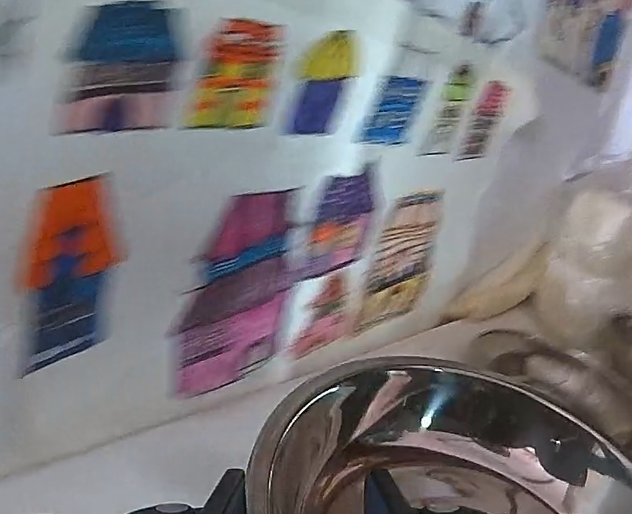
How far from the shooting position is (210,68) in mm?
227

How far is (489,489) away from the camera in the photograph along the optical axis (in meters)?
0.172

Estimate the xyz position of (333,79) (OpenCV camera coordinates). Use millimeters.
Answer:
(8, -87, 280)

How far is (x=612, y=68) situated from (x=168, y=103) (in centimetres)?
55.7

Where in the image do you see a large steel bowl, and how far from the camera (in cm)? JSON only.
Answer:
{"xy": [470, 470], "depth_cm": 17.4}

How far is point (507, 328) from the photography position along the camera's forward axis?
0.506 metres

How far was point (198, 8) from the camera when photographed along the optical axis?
0.210 m

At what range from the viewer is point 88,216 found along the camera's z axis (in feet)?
0.700

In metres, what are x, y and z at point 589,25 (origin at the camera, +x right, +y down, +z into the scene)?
(0.256, -0.228, 0.494)

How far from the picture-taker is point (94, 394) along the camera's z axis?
24.9 centimetres

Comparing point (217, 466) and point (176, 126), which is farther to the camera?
point (217, 466)

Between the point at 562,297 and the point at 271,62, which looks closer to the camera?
the point at 271,62

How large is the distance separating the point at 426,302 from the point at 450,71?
182 mm

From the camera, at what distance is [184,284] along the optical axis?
0.267 metres

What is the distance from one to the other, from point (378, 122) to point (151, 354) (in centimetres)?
17.1

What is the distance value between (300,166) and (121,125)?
4.12 inches

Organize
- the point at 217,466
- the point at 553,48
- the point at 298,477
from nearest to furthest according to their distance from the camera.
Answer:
the point at 298,477, the point at 217,466, the point at 553,48

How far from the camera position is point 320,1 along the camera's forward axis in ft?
0.828
